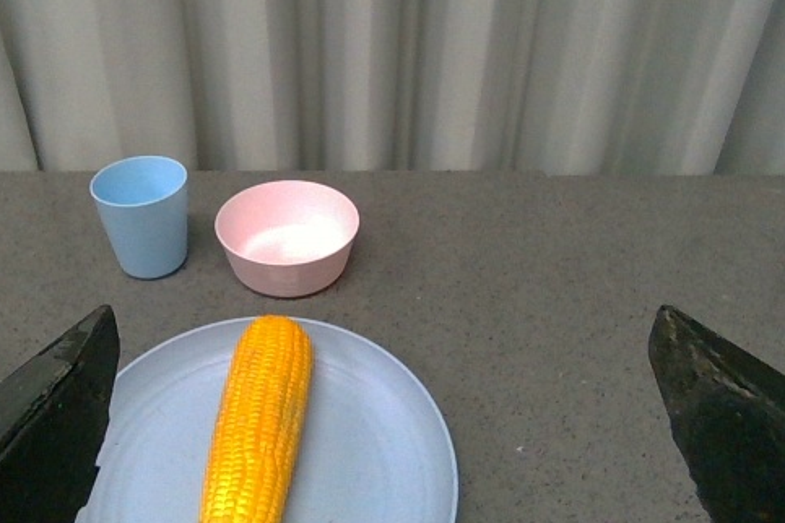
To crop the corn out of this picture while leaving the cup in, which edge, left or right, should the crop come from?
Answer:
right
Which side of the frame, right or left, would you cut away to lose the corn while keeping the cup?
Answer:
right
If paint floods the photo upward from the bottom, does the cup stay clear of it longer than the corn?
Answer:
yes
